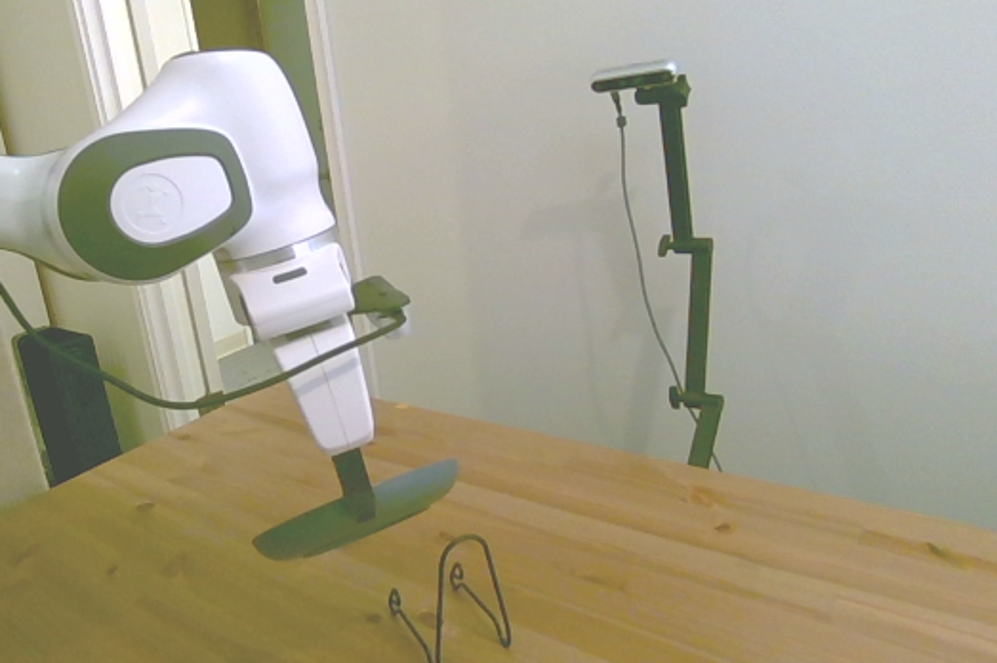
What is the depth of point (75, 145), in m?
0.405
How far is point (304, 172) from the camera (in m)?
0.473
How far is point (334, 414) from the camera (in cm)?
43.4
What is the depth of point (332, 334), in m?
0.439
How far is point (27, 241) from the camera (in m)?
0.489
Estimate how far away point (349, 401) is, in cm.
43.5
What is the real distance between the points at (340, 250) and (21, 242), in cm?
21.1
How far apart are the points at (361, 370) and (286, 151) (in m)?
0.144
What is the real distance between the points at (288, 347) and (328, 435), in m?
0.056
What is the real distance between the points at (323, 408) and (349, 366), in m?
0.029
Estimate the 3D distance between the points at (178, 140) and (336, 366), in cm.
15.6
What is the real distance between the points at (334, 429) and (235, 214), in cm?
13.9
